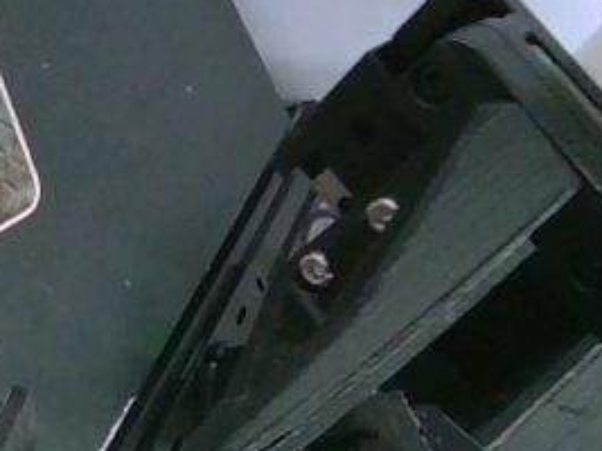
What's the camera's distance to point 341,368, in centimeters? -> 12.0 cm, roughly.
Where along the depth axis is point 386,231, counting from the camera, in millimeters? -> 136 mm.
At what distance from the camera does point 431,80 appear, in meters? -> Estimated at 0.157 m.
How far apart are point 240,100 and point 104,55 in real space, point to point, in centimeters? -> Best guess: 15.3 cm.
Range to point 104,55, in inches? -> About 20.0 in from the camera.
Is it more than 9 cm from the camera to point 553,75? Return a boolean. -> True
